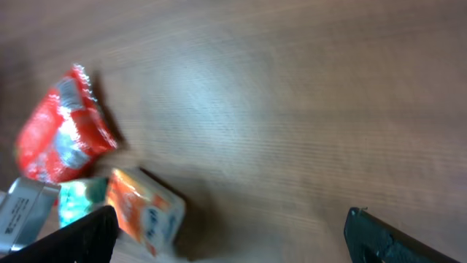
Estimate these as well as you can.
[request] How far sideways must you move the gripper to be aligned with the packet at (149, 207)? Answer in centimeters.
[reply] 7.0 cm to the left
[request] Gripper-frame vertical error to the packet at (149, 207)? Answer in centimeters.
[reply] 7.3 cm down
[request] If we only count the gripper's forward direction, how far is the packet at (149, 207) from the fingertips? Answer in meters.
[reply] 0.084 m
